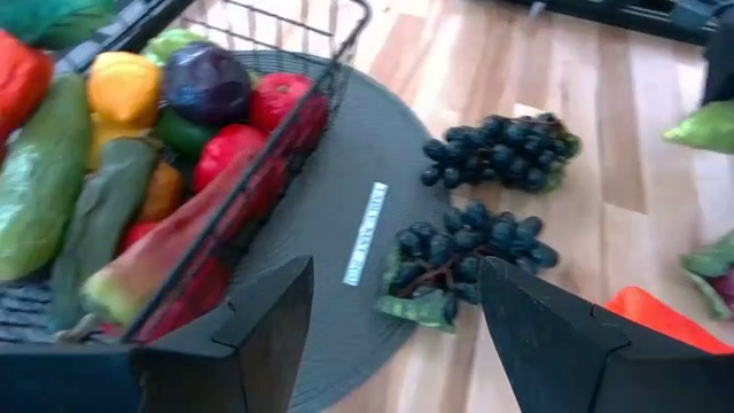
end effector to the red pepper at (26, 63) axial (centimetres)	14
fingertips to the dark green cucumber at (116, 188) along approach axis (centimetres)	11
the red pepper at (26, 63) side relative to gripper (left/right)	left
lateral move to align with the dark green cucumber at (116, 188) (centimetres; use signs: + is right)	-16
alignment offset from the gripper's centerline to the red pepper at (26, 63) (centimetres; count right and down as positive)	[-22, -6]
